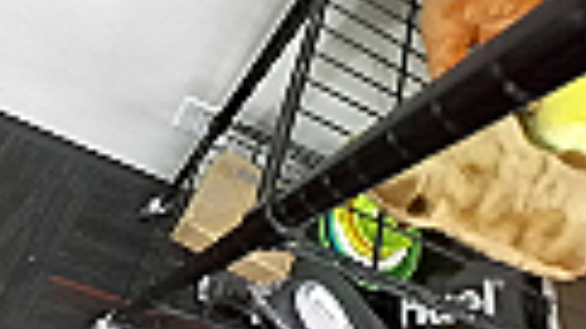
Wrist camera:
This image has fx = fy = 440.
Depth to the spot at 278,12, please. I need it in cm.
60.4cm
Could you estimate how far the spot at 225,45 is from the camera? I need it in cm.
67.2cm
If you measured straight from the spot at 225,45 to the spot at 215,36 with a ruler, what would you get? I need it in cm.
2.1cm
How far from the camera would you say the spot at 496,2 is? I need it in cm.
35.1cm
The spot at 278,12 to the spot at 181,41, how far? I need it in cm.
17.3cm
The spot at 191,7 is how far from the spot at 496,2? I need it in cm.
42.2cm
camera to the spot at 239,60 distance pls
I need it in cm.
69.0cm
distance from camera to the spot at 191,7? I need it in cm.
62.7cm
